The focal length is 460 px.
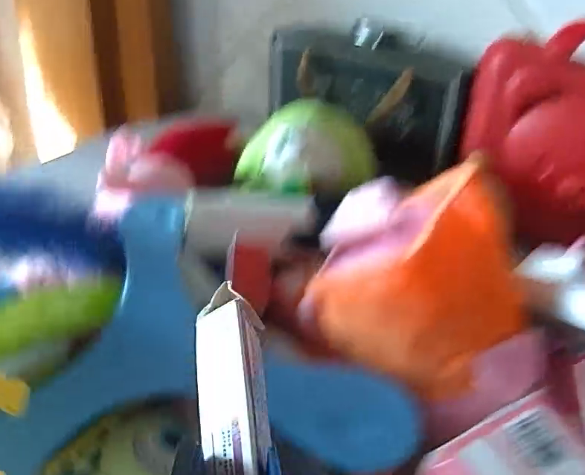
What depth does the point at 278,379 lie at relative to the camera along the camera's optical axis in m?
0.22

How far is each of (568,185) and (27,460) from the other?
0.51 metres

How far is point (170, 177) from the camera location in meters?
0.43

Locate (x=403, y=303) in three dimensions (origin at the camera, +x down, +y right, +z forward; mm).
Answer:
(29, 52, 211)

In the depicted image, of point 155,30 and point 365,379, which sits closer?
point 365,379

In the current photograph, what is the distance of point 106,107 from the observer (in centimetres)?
82.1

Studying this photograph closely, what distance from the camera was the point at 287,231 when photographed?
0.32 meters

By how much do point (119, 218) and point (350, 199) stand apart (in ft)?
0.54

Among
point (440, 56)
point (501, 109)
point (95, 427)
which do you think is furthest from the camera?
point (440, 56)

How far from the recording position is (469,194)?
9.12 inches

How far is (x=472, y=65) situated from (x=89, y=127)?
0.72 metres

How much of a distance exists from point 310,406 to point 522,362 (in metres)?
0.12

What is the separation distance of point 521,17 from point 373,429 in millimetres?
554

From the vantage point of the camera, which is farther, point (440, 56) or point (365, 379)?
point (440, 56)

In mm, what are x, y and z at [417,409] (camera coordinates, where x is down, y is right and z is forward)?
(85, 66, 218)

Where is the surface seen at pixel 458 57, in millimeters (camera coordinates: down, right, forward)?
(-241, 217, 541)

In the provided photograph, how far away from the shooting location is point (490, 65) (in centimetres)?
43.5

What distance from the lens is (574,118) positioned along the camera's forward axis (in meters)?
0.39

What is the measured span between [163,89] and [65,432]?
2.331 ft

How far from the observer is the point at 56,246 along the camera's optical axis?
0.26m

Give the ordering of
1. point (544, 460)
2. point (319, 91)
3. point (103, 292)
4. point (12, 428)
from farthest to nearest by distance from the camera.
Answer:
1. point (319, 91)
2. point (103, 292)
3. point (12, 428)
4. point (544, 460)

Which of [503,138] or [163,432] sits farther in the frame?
[503,138]

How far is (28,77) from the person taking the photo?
918mm
